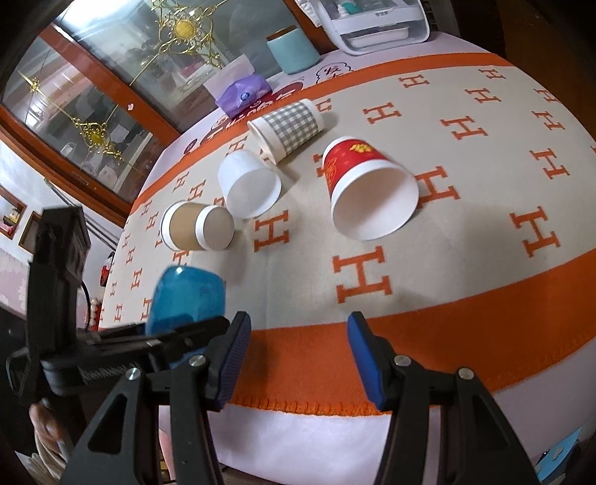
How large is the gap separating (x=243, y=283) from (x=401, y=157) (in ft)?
0.72

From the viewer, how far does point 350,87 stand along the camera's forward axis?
317 mm

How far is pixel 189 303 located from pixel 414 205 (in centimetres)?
19.1

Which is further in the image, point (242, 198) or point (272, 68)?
point (272, 68)

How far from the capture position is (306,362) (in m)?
0.17

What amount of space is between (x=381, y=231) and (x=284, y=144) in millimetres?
166

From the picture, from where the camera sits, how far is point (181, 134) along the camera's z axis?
0.74 meters

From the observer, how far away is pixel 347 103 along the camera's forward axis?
0.30 metres

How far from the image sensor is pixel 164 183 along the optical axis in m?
0.53

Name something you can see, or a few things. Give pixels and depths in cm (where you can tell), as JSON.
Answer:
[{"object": "teal canister", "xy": [294, 50]}, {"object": "grey checked cup", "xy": [291, 128], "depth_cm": 25.2}, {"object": "red paper cup", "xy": [368, 190], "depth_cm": 16.1}, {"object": "white cup", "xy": [249, 183], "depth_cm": 23.6}, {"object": "purple tissue pack", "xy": [244, 93], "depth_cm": 44.9}, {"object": "tablecloth", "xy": [465, 298], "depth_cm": 13.5}]

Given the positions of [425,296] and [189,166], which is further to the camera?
[189,166]

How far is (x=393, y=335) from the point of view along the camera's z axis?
0.499 feet

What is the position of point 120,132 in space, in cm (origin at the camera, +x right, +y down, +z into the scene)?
(-141.1, -98.2, 118.7)

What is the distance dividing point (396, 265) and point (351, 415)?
0.409 ft

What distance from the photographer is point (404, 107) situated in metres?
0.24

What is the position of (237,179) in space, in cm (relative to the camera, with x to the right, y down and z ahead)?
(-6.4, -8.2, 22.6)

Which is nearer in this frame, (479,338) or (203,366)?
(203,366)

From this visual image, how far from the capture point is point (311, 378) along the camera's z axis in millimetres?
167
